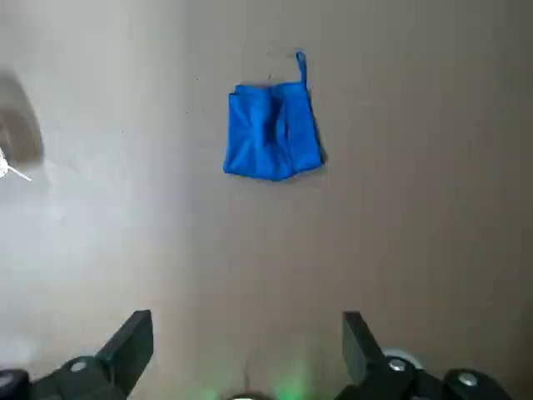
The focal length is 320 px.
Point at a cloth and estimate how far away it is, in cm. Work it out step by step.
Pixel: (272, 141)
Edges: (228, 125), (311, 112)
Span in pixels = √((311 - 228)² + (125 - 112)²) = 84 px
True span ≈ 13.8 cm
Depth = focal length · true span / span in pixels = 320 · 13.8 / 84 = 52.6 cm
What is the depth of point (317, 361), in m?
0.66
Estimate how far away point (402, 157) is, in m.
0.55
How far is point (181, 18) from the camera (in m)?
0.50
